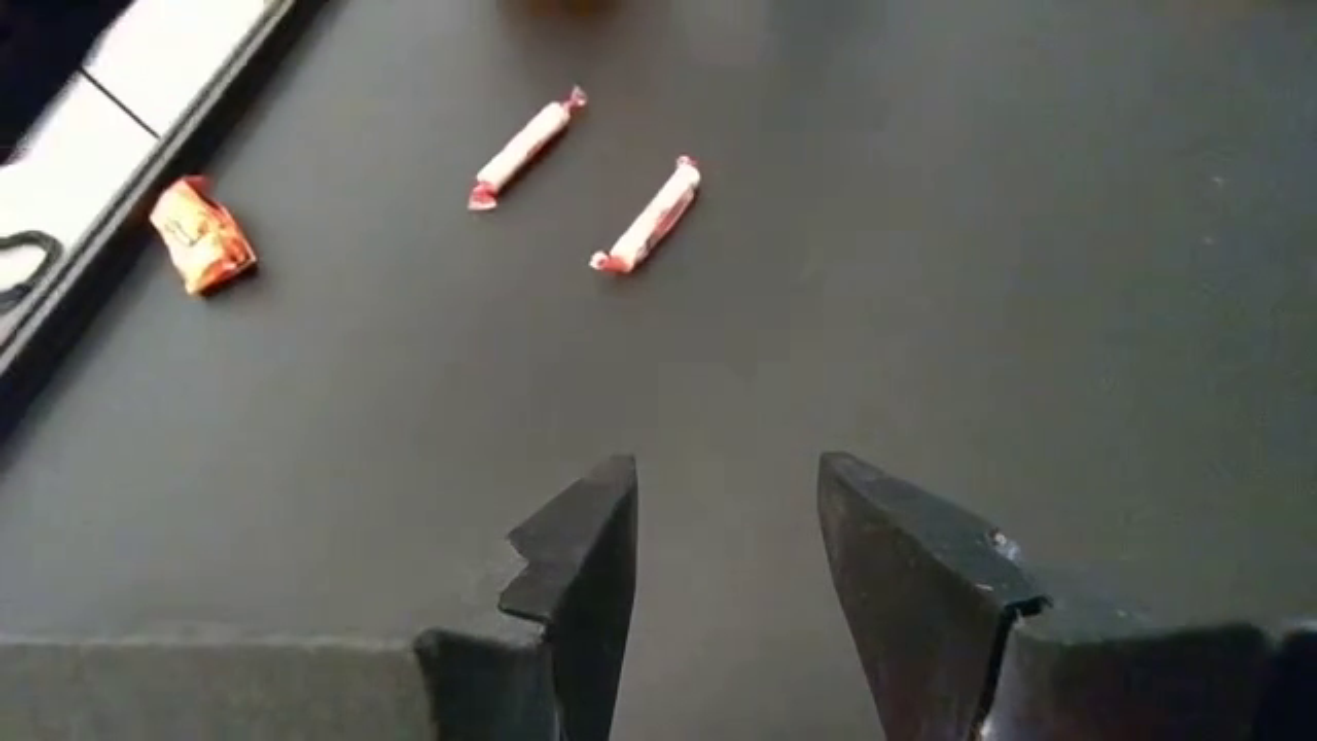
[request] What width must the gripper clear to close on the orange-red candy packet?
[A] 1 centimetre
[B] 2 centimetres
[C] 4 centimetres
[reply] C
